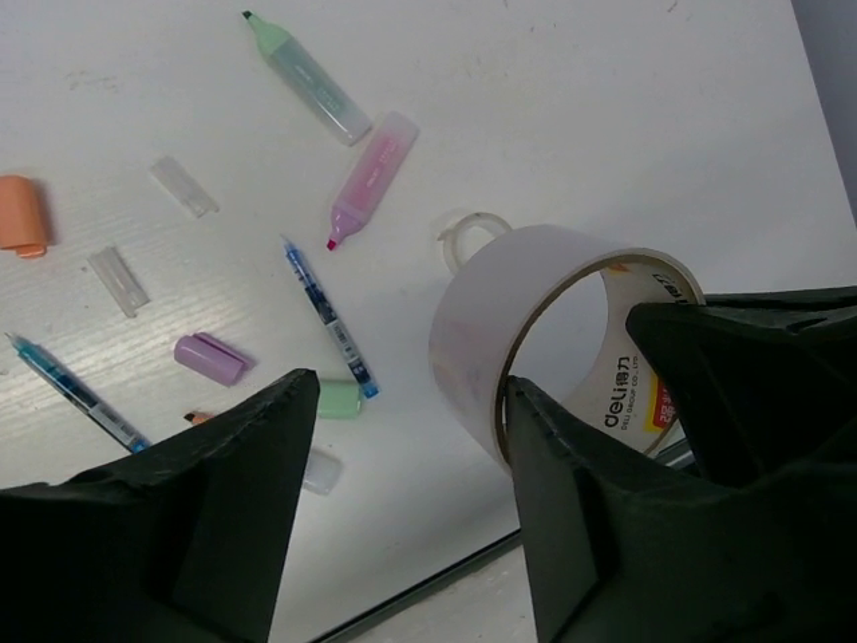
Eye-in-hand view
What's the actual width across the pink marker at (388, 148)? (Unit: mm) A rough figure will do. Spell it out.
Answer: twenty-five millimetres
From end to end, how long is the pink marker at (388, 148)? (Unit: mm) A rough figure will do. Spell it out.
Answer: one hundred five millimetres
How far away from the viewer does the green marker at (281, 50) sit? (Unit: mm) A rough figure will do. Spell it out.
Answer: three hundred thirty-six millimetres
